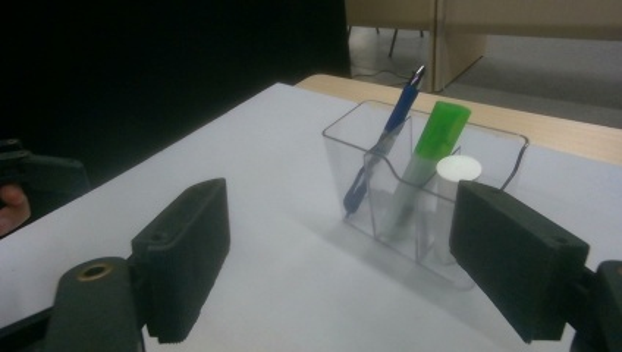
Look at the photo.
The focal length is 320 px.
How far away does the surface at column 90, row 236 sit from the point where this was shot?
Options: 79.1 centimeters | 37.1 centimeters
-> 37.1 centimeters
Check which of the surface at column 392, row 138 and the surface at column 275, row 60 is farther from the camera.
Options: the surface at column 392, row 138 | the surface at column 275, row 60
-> the surface at column 275, row 60
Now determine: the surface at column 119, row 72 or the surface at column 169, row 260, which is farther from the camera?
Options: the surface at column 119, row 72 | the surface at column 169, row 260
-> the surface at column 119, row 72
